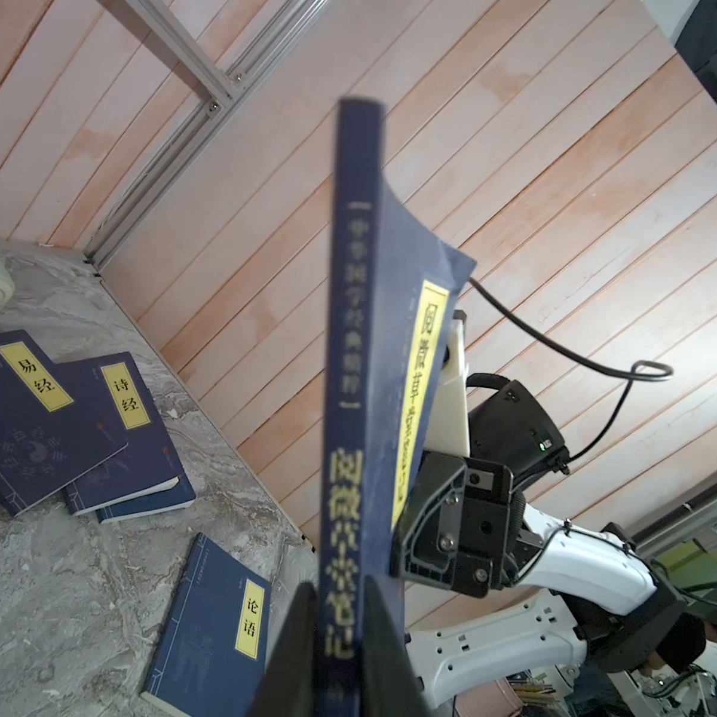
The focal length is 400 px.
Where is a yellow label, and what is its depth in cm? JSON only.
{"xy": [19, 357], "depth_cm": 45.6}
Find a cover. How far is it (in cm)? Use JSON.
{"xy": [142, 471], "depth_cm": 47.6}
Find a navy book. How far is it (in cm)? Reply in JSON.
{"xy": [19, 422], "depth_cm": 41.3}
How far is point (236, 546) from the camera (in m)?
0.57
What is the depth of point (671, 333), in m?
0.66
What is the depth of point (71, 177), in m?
0.61
